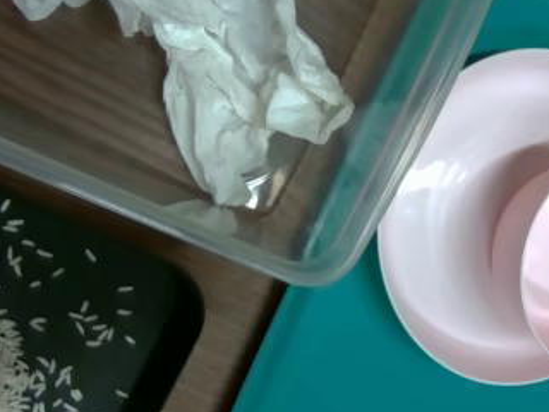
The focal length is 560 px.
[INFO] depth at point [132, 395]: 28 cm
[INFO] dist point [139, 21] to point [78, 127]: 6 cm
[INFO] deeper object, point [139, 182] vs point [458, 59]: Point [139, 182]
